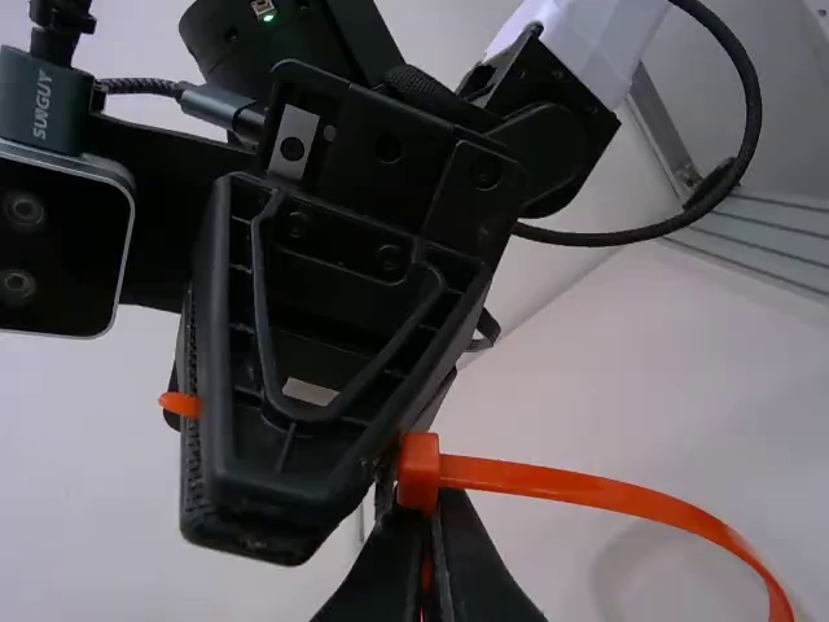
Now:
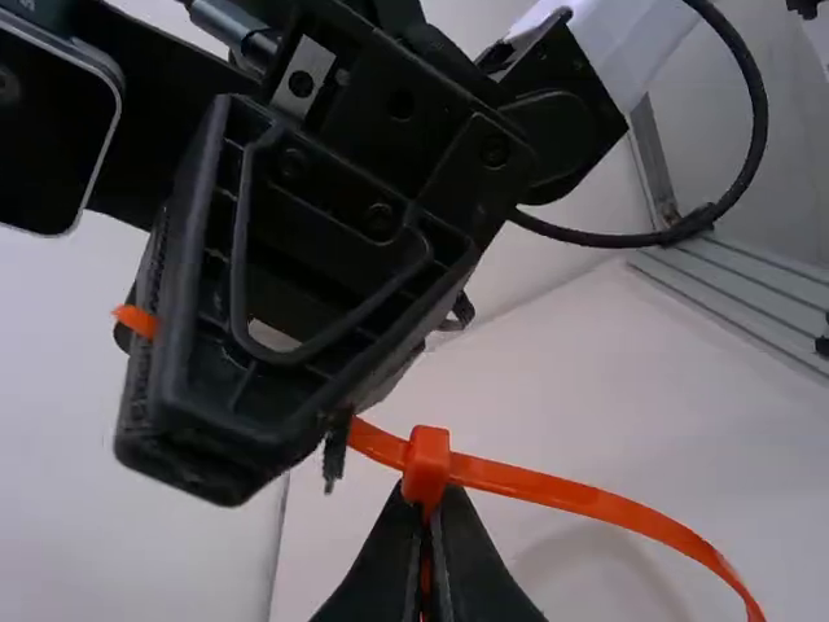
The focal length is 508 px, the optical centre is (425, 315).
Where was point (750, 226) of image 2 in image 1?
[779, 170]
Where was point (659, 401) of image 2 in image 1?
[716, 370]
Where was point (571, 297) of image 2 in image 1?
[606, 281]
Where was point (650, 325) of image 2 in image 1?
[692, 295]
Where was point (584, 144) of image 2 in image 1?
[575, 157]
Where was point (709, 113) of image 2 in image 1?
[710, 68]
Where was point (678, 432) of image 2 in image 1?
[741, 399]
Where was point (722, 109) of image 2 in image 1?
[722, 61]
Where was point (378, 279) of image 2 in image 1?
moved
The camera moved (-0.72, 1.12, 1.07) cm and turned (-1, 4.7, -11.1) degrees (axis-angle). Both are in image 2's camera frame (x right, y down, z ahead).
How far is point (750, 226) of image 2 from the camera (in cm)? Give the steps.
Same point in image 1: (779, 170)
Lens distortion: small
With the camera's turn undone = (779, 170) rotated by (1, -4.7, 11.1) degrees = (742, 232)
Parallax in x = 742 − 750 = -8 px, too small to triangulate
Estimated depth ≈ 96.3 cm
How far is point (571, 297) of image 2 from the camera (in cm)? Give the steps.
Same point in image 1: (606, 281)
Lens distortion: small
With the camera's turn undone = (606, 281) rotated by (1, -4.7, 11.1) degrees = (565, 304)
Parallax in y = 304 − 297 = 7 px, too small to triangulate
Estimated depth ≈ 89.5 cm
